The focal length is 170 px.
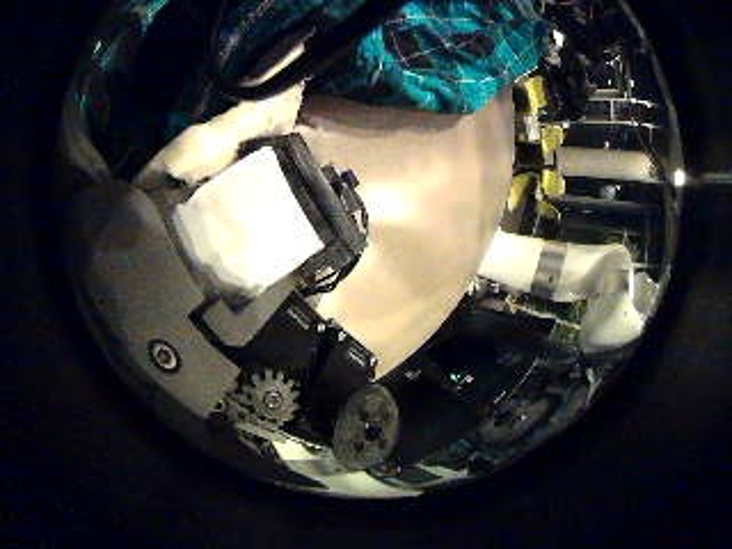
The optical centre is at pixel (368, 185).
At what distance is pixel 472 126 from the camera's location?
152 millimetres

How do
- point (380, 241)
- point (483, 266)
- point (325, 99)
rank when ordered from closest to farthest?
point (325, 99), point (380, 241), point (483, 266)

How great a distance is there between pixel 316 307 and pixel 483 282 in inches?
15.15

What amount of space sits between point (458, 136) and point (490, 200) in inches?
3.83

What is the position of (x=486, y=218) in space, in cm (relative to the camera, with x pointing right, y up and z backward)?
(13.6, -3.9, -17.4)

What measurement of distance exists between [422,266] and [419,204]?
0.163 feet

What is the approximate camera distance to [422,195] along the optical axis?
0.12 metres

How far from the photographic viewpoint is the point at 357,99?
0.08 m

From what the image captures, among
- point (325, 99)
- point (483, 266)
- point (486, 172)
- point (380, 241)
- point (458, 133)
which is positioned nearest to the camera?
point (325, 99)

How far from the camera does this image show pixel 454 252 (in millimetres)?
144

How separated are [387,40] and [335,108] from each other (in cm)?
5.6

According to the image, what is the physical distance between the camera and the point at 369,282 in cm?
10.0

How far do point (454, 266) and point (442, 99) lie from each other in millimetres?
146

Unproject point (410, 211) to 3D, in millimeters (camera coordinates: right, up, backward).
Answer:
(28, -18, -113)

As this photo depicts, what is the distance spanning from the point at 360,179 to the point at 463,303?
356 millimetres

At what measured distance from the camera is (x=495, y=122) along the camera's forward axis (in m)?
0.18

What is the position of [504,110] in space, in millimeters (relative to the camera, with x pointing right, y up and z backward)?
(205, 112, -205)

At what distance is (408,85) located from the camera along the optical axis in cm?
8.5

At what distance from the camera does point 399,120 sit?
10.5 cm

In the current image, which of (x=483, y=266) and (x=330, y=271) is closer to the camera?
(x=330, y=271)

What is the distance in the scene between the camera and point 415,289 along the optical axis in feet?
0.40

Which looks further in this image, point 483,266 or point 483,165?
point 483,266

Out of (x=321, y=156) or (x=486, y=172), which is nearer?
(x=321, y=156)
